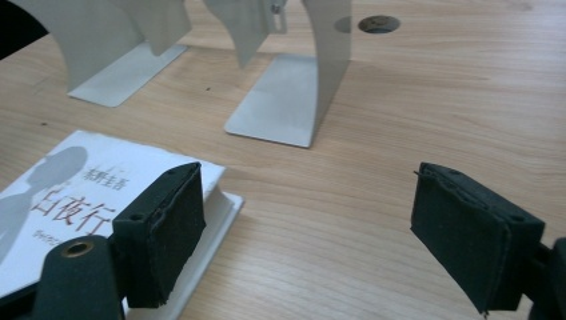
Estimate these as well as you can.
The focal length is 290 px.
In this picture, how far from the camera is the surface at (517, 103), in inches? 8.9 in
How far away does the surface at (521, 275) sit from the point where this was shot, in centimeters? 6.4 cm
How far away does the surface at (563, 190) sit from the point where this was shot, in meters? 0.177 m
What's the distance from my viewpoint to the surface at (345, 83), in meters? 0.278 m
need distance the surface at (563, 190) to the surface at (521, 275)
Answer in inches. 6.5 in
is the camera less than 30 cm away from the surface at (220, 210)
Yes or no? yes
